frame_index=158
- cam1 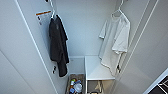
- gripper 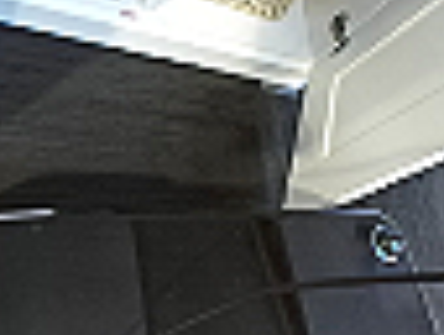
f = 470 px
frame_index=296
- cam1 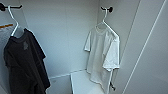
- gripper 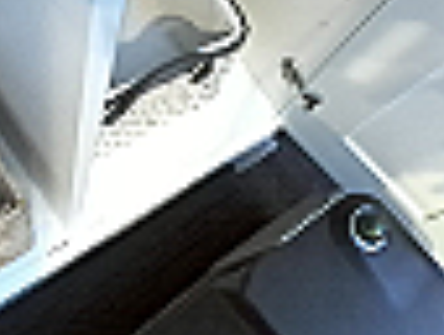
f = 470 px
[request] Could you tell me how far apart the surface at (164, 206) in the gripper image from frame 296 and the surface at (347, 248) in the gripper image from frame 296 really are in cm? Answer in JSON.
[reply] {"estimate_cm": 34.9}
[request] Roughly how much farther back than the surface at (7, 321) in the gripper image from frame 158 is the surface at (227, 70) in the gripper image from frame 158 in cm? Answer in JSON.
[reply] {"estimate_cm": 59.9}
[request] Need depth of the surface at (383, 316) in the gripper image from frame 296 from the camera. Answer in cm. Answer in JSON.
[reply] {"estimate_cm": 55.4}
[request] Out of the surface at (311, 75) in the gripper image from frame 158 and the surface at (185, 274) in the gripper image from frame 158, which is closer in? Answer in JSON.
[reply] {"estimate": "surface at (185, 274) in the gripper image from frame 158"}
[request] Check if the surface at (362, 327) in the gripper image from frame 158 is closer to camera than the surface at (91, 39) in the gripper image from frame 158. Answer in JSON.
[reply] {"estimate": true}
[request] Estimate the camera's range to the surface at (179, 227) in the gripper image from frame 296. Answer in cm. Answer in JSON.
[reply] {"estimate_cm": 81.4}
